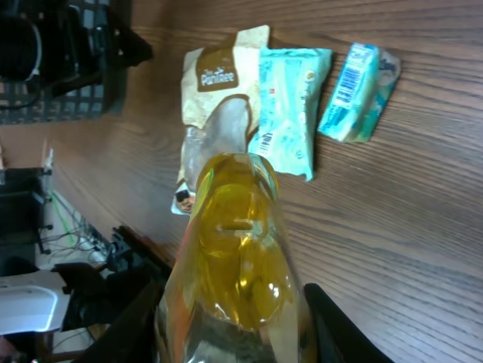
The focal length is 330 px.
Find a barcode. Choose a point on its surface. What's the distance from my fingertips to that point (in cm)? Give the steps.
Where the fingertips would meet: pixel (242, 300), depth ≈ 9.5 cm
Barcode: pixel (348, 87), depth ≈ 25.3 cm
Forward = object depth − fingertip depth = 25.3 − 9.5 = 15.8 cm
Right of the fingertips ≈ 8.2 cm
Down from the fingertips ≈ -10.7 cm
Total distance = √(forward² + right² + down²) = √(15.8² + 8.2² + (-10.7)²) = 20.8 cm
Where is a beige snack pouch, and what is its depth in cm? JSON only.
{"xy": [220, 80], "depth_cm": 40.3}
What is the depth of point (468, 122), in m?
0.244
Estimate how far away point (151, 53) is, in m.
0.395
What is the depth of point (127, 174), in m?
0.610
